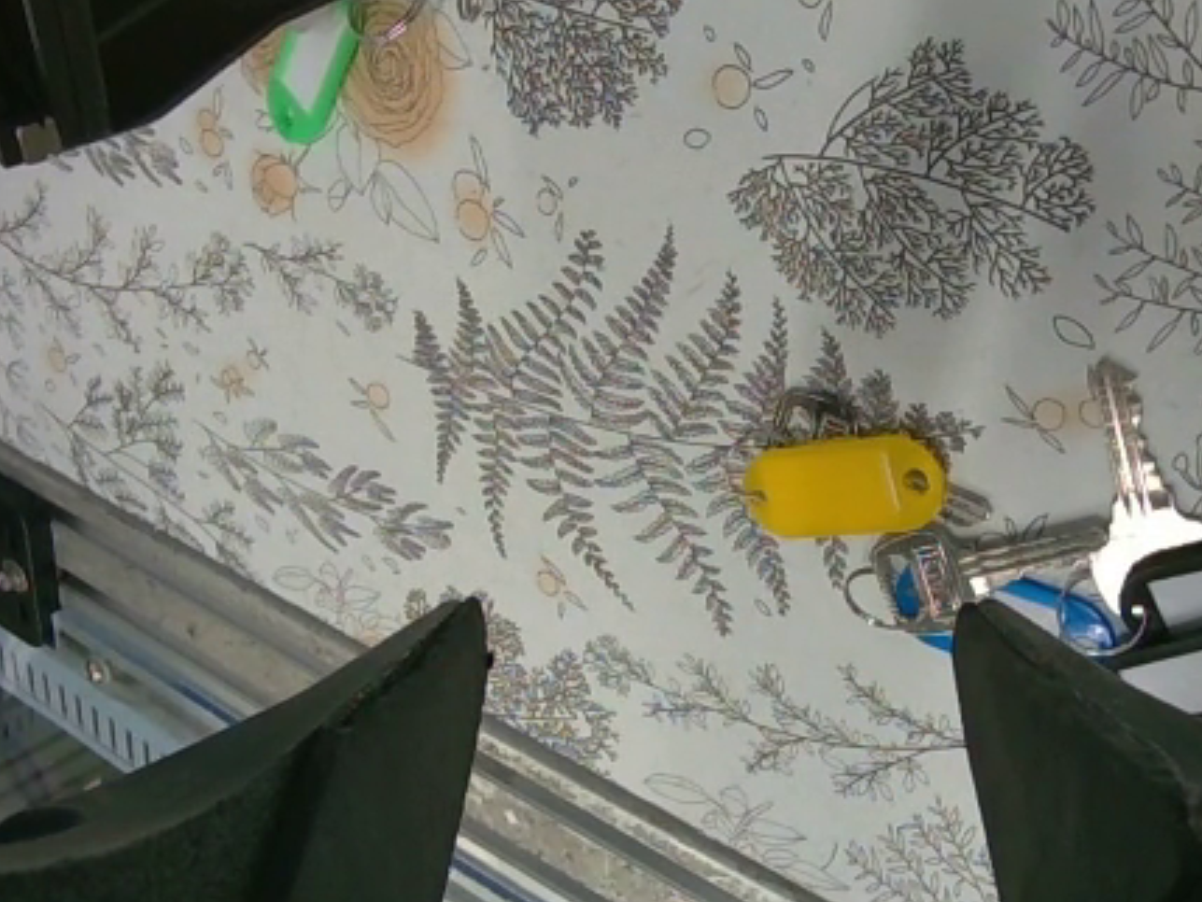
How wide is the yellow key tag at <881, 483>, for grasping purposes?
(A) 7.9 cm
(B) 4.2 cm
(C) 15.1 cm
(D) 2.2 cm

D

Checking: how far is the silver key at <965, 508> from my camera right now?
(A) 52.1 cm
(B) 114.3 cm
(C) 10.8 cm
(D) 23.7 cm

D

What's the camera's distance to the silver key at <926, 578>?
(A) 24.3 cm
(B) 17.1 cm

A

